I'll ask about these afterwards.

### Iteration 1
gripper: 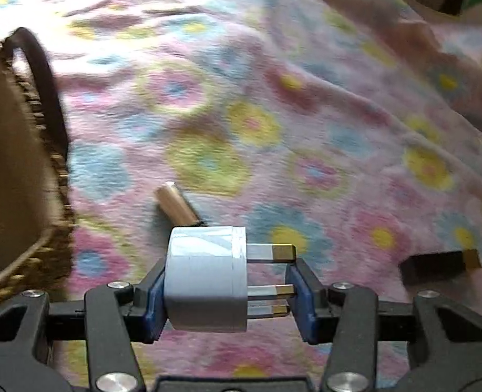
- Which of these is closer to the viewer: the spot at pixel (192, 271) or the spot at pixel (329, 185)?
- Going with the spot at pixel (192, 271).

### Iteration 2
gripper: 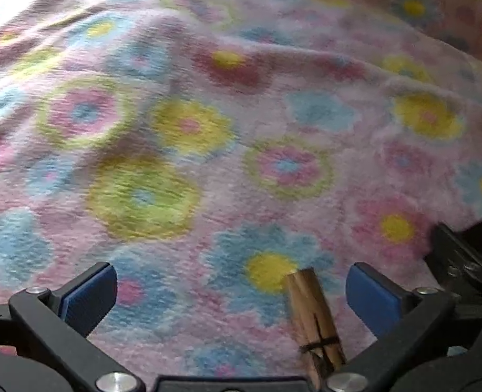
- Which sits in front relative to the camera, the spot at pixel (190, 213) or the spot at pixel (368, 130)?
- I'd say the spot at pixel (190, 213).
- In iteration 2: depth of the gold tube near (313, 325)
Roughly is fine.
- Roughly 19 cm from the viewpoint.
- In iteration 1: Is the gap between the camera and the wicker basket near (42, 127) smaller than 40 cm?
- yes
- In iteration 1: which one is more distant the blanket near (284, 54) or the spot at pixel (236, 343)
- The farther one is the blanket near (284, 54).
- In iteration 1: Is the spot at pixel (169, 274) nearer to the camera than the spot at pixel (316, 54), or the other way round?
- The spot at pixel (169, 274) sits closer.
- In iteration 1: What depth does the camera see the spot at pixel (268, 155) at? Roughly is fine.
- Depth: 34 cm.
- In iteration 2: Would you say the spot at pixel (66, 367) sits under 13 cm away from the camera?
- yes
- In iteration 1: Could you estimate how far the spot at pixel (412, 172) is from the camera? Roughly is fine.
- It's about 36 cm away.
